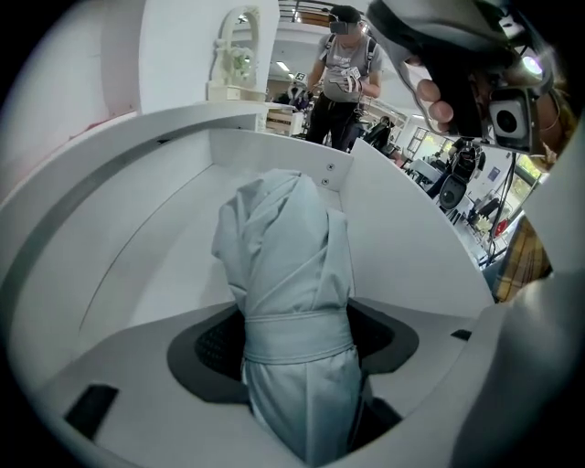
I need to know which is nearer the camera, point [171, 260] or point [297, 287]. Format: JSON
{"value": "point [297, 287]"}
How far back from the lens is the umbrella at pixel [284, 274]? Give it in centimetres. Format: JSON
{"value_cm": 7.7}
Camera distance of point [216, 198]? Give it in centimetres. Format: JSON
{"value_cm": 19.8}
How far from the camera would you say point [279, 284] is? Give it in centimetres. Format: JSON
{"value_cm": 7.5}
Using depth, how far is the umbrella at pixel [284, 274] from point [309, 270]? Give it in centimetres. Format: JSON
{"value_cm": 1.5}
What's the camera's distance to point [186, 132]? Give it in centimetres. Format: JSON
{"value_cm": 16.0}
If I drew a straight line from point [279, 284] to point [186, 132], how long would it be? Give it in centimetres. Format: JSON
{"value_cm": 26.8}
